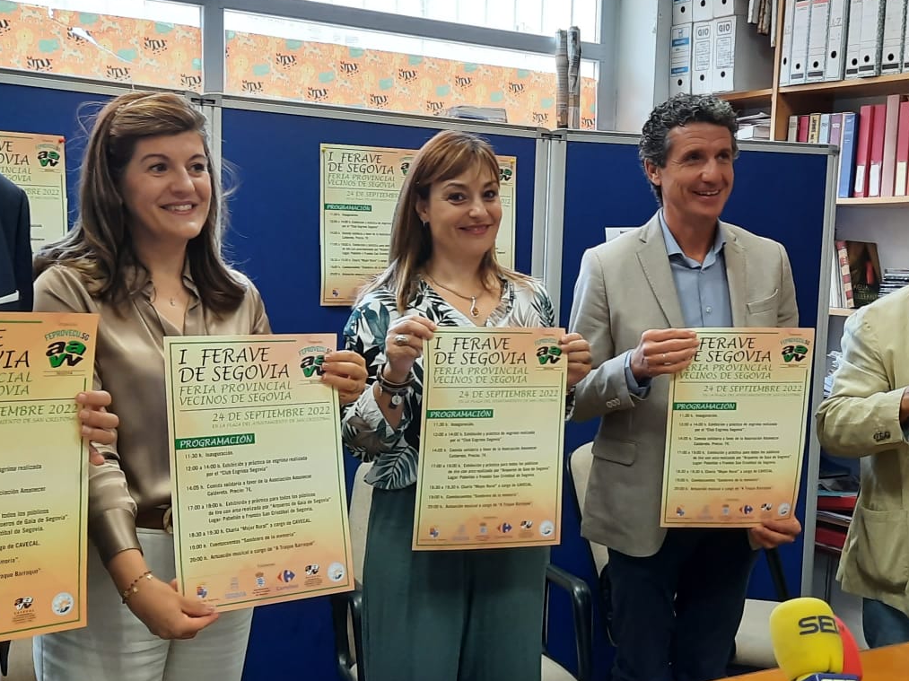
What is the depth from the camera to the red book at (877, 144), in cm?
464.5
